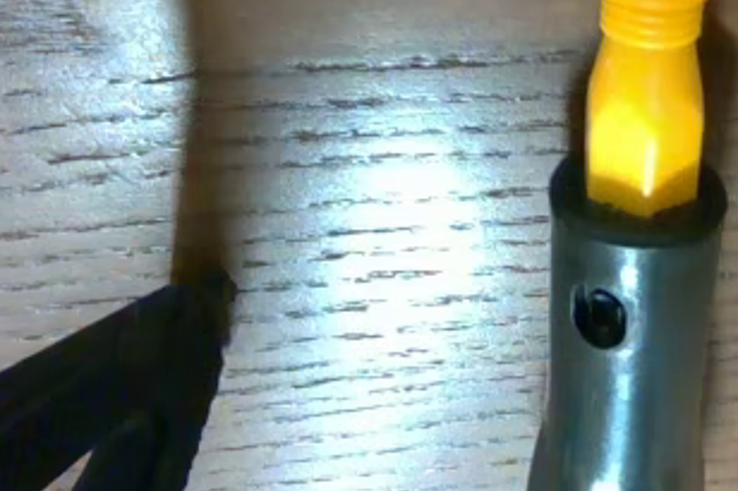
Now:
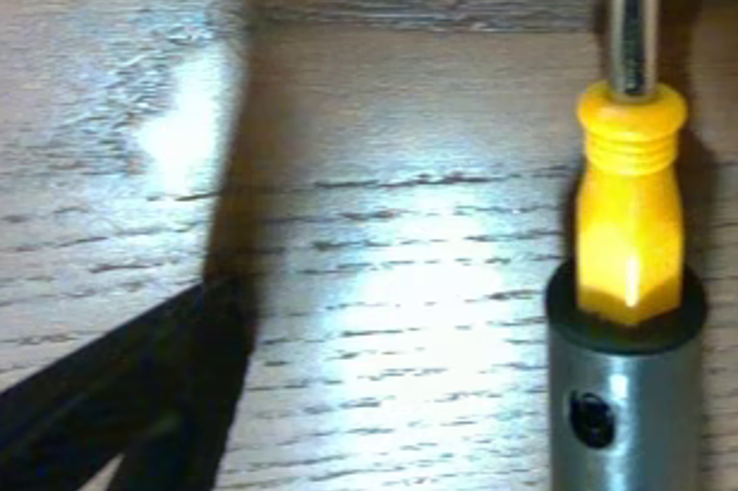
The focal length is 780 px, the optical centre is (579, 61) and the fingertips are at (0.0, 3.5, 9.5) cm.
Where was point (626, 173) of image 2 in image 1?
[647, 47]
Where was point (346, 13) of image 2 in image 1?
out of view
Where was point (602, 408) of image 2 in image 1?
[612, 305]
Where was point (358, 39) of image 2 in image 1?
out of view
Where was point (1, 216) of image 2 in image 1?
out of view
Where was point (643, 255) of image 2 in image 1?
[661, 139]
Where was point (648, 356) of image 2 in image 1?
[663, 249]
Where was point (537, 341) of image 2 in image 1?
[537, 242]
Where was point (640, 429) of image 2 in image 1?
[651, 328]
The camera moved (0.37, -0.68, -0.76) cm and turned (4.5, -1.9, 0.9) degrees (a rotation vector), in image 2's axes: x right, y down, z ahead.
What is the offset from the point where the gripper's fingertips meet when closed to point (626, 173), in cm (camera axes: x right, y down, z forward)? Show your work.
Match in image 1: (647, 47)
Lens distortion: small
Corrected for the turn = (647, 47) rotated by (-4.5, 1.9, -0.9) degrees = (674, 107)
Disparity in y = 107 - 173 = -66 px
Pixels from centre = 107 - 61 = 46 px
Depth = (focal length × move down - pixels from centre × move ahead) / disparity = (780 × (-0.68) - 46 × (-0.76)) / (-66) = (-530.4 - (-34.96)) / (-66) = -495.44 / (-66) = 7.5 cm
Right of the camera = (x - centre x) × depth / focal length = (626 - 579) × 7.5 / 780 = 0.5 cm
Down from the camera = (y - centre y) × depth / focal length = (173 - 61) × 7.5 / 780 = 1.1 cm
From the fingertips = (right, down, depth) - fingertips = (0.5, 1.1, 7.5) - (0.0, 3.5, 9.5) = (0.5, -2.4, -2.0) cm
Between the fingers? no
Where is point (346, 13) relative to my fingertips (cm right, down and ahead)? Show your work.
Match in image 1: out of view, so can't triangulate
Estimated depth ≈ 8.1 cm
Right of the camera = (x - centre x) × depth / focal length = (346 - 579) × 8.1 / 780 = -2.4 cm
Down from the camera = (y - centre y) × depth / focal length = (13 - 61) × 8.1 / 780 = -0.5 cm
From the fingertips = (right, down, depth) - fingertips = (-2.4, -0.5, 8.1) - (0.0, 3.5, 9.5) = (-2.4, -4.0, -1.4) cm
Between the fingers? no
